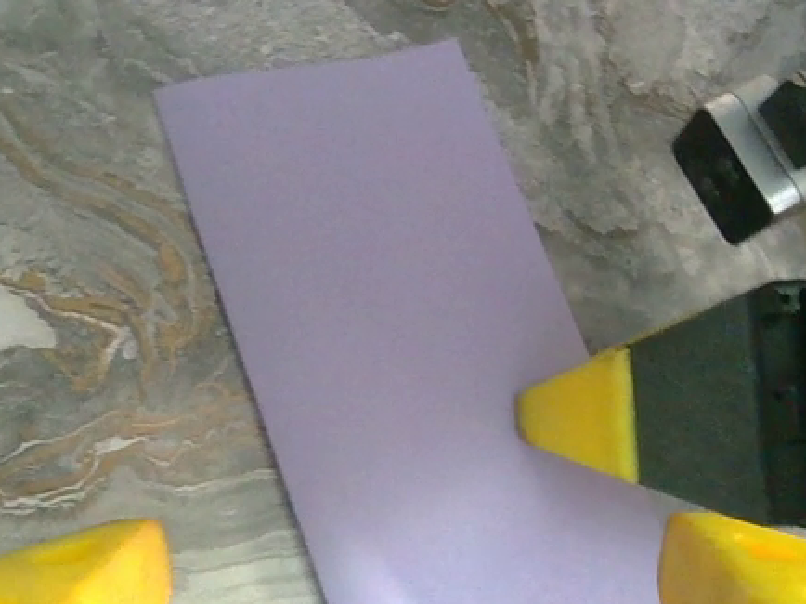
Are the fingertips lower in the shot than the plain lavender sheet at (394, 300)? yes
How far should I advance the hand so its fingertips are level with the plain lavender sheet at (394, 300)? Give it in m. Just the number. 0.125
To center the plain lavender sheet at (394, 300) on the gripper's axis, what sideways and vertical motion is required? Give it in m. left 0.005, down 0.027
